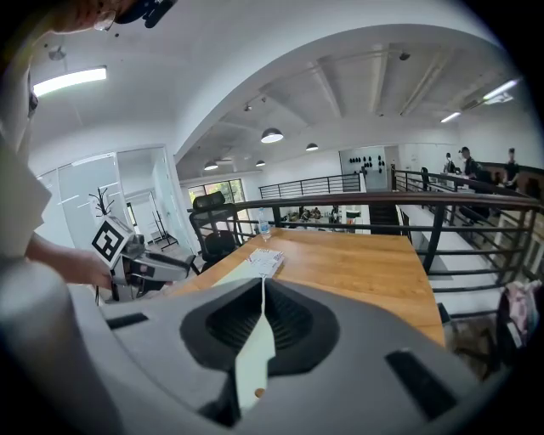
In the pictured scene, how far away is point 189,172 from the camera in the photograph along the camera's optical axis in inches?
185.33

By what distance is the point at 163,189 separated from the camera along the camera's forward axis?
8.171 ft

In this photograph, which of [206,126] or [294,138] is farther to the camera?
[294,138]

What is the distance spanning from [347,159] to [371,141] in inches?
71.77

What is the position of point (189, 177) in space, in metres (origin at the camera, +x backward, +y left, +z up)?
(-4.765, 3.117, 1.609)

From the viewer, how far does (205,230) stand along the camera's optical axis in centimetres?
132.4

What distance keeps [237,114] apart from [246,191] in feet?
15.316

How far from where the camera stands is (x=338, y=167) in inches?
216.79

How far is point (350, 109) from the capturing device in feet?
11.874

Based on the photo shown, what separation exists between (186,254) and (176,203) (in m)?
1.320

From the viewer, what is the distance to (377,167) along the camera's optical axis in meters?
5.195

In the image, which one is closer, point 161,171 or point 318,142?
point 161,171

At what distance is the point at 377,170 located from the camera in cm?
523.1

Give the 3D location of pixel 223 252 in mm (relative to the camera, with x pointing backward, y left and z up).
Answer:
(-1387, 477, -409)

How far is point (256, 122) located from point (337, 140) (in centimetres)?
368.0

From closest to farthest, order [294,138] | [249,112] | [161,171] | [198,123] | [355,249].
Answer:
[355,249] → [198,123] → [161,171] → [249,112] → [294,138]

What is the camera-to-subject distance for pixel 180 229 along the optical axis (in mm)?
2469
